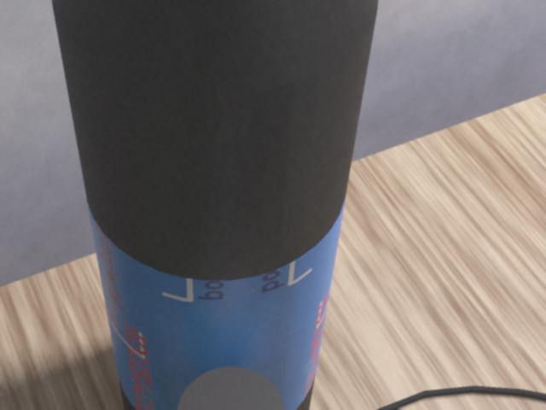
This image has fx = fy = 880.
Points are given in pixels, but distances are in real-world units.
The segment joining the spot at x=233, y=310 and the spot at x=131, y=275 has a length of 3.4 centimetres.
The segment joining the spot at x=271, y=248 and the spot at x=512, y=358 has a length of 21.9 centimetres.
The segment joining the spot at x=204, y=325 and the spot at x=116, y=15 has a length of 11.7 centimetres.
